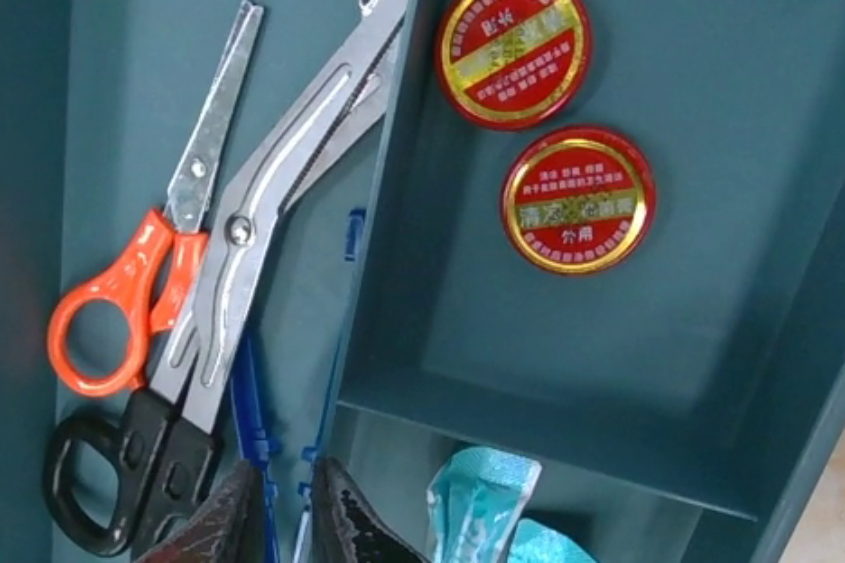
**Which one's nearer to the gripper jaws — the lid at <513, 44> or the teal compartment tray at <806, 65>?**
Should be the lid.

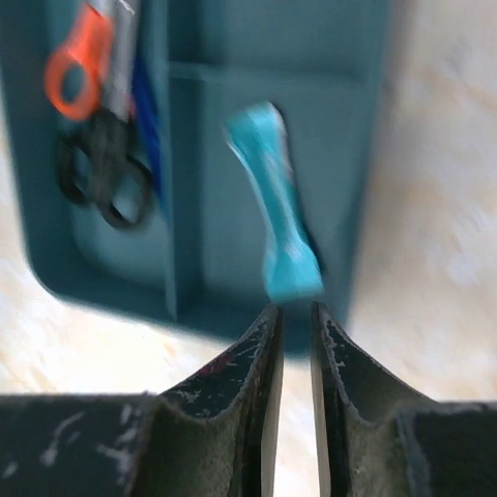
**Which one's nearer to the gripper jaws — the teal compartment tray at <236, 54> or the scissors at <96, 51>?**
Should be the teal compartment tray.

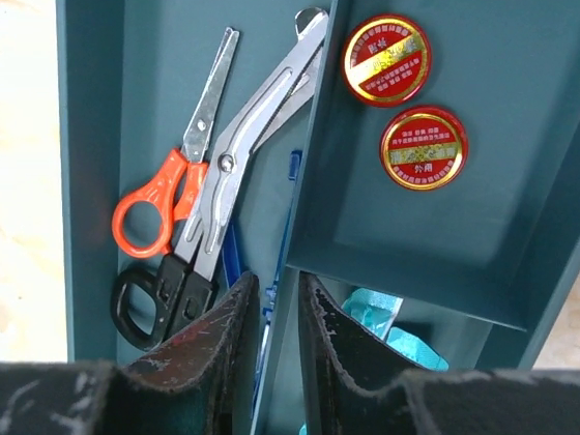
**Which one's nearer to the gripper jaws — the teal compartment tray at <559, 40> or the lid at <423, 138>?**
Should be the lid.

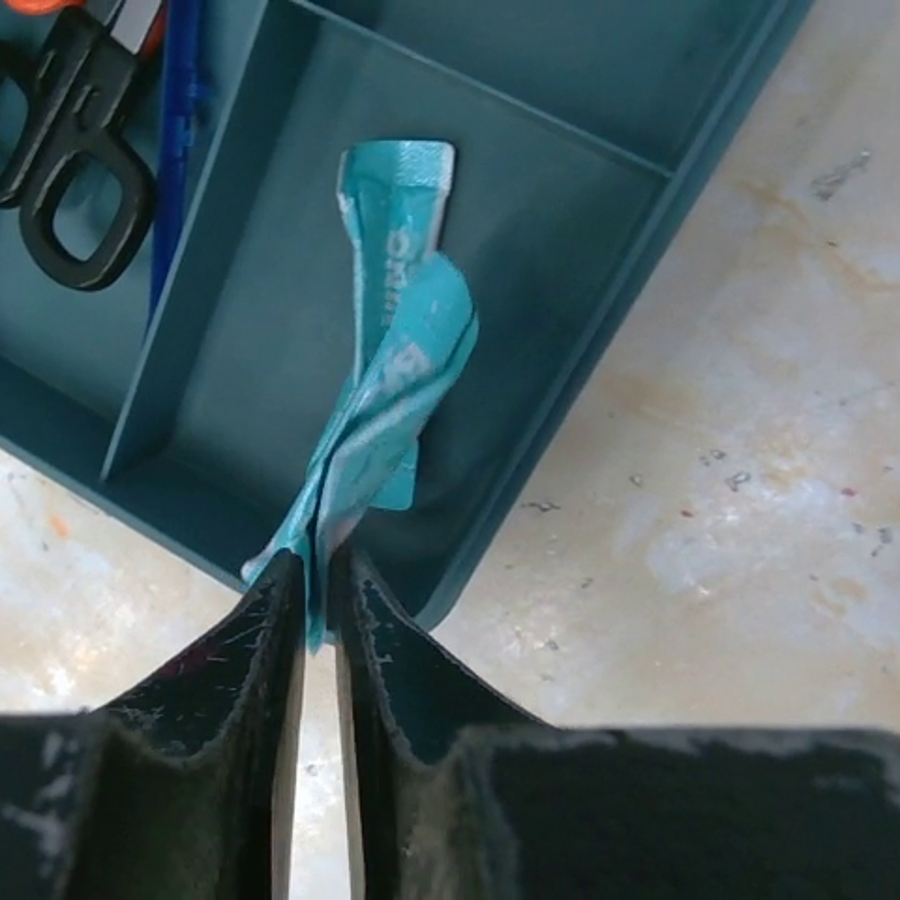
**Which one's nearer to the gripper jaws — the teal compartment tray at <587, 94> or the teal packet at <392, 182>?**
Should be the teal packet.

